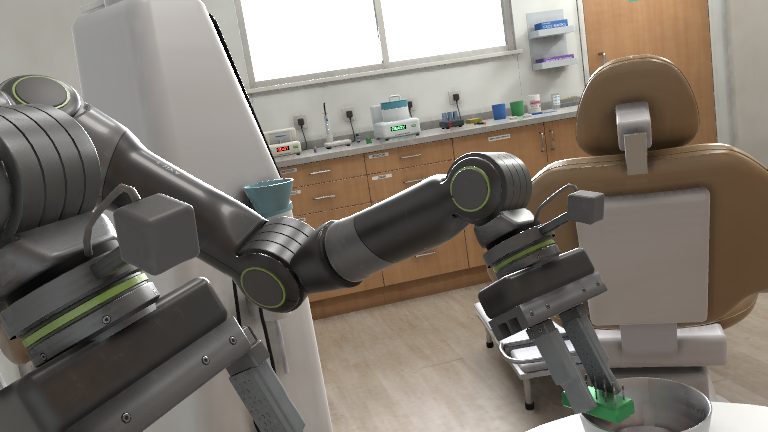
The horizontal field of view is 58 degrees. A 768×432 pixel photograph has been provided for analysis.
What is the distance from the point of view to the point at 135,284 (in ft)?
1.065

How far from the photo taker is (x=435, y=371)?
286.9 cm

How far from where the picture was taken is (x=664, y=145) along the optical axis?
1389mm

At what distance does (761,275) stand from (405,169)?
236.9cm

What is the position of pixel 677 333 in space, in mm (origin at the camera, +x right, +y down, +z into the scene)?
(739, 296, 1731)

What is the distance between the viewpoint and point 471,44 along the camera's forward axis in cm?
439.4

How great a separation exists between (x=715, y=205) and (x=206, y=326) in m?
1.280

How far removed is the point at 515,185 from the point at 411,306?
3.187 m

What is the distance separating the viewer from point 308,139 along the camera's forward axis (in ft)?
13.685

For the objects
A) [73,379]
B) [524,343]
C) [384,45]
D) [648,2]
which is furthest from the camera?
[648,2]

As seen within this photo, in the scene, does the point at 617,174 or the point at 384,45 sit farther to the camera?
the point at 384,45

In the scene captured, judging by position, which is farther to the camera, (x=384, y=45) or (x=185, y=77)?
(x=384, y=45)

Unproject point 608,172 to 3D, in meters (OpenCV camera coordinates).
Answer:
(0.448, -0.087, 1.372)

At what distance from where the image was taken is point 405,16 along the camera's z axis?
427.3 centimetres

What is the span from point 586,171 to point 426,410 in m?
1.427

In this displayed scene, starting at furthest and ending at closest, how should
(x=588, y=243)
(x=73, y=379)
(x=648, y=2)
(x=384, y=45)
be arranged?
(x=648, y=2), (x=384, y=45), (x=588, y=243), (x=73, y=379)

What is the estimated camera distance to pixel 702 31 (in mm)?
4668

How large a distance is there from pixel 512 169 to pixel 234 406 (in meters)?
0.936

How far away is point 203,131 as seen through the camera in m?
1.332

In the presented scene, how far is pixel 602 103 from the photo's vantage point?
1345 millimetres

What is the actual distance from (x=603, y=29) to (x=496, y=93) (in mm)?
844

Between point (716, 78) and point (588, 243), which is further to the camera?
point (716, 78)

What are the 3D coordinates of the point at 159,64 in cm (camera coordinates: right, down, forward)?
(-41.3, -27.9, 126.5)
